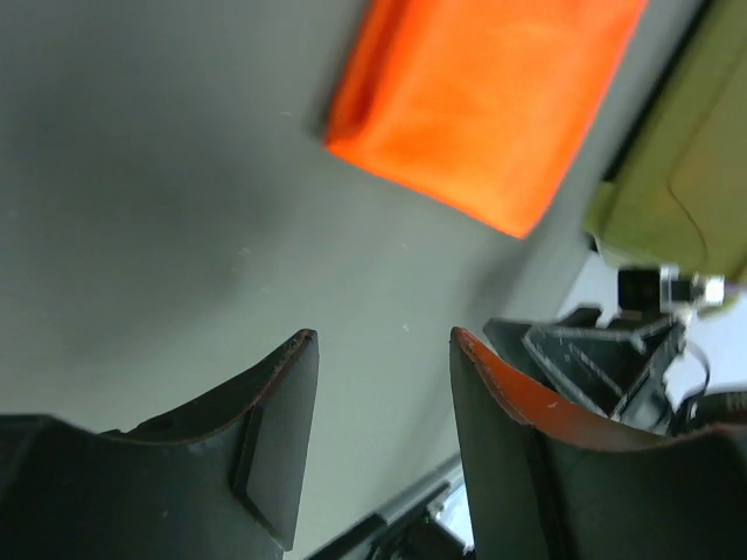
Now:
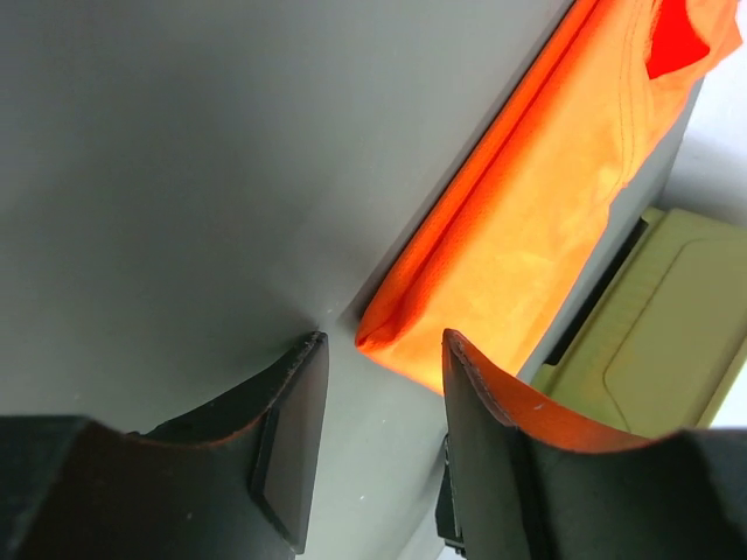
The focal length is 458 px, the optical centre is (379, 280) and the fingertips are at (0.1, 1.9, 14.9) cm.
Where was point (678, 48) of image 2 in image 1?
out of view
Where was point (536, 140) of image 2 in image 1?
out of view
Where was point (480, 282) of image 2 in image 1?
[474, 66]
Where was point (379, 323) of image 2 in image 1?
[346, 123]
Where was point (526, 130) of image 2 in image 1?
out of view
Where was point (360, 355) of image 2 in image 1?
[333, 158]
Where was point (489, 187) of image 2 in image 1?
out of view
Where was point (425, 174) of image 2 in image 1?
out of view
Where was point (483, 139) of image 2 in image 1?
out of view
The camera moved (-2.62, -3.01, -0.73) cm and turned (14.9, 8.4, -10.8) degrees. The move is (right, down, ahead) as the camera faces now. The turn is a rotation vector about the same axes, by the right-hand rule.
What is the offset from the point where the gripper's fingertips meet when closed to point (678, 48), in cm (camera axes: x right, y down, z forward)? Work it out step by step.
Same point in image 1: out of view, so can't triangulate
Estimated depth: about 23.0 cm
Right of the camera: about 15.3 cm
Down from the camera: about -11.9 cm
Offset = (right, down, depth) - fingertips = (15.3, -11.9, 23.0) - (0.1, 1.9, 14.9) = (15.2, -13.8, 8.1) cm
Between the fingers? no
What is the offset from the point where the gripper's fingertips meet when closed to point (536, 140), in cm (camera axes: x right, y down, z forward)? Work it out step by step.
Same point in image 1: out of view, so can't triangulate
Estimated depth: about 17.5 cm
Right of the camera = (x - centre x) * depth / focal length = (536 - 379) * 17.5 / 458 = 6.0 cm
Down from the camera = (y - centre y) * depth / focal length = (140 - 280) * 17.5 / 458 = -5.3 cm
Offset = (right, down, depth) - fingertips = (6.0, -5.3, 17.5) - (0.1, 1.9, 14.9) = (5.9, -7.2, 2.6) cm
Between the fingers? no
